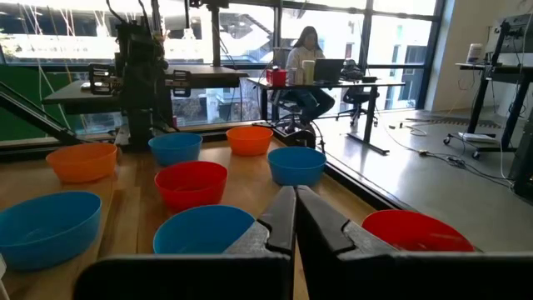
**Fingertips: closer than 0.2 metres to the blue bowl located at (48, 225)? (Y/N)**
N

